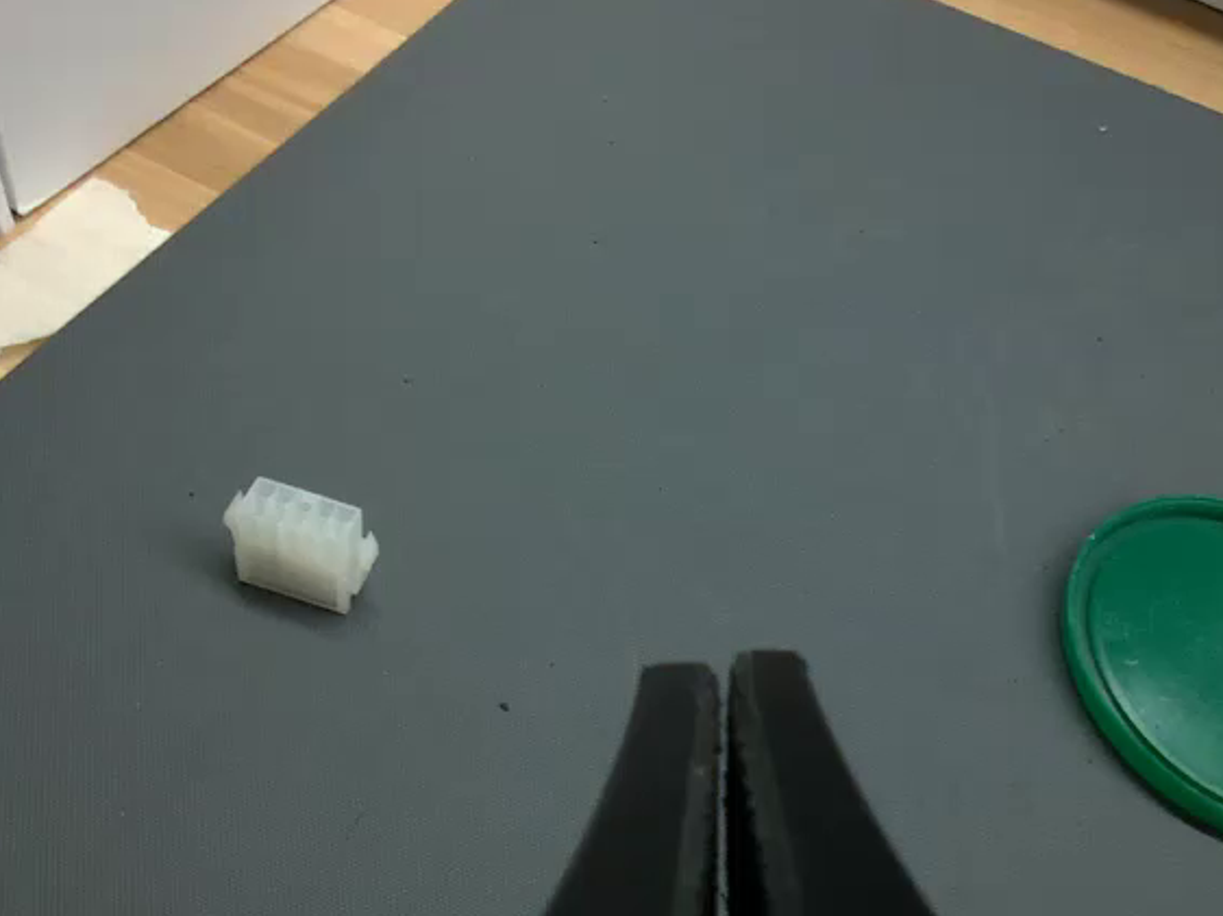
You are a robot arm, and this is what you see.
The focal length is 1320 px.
Viewing this photo the right way up, on which side of the white terminal does the green lid appear: left or right?
Answer: right
With the photo rotated by one half turn, is the white terminal to the right or left of the green lid?
Answer: right
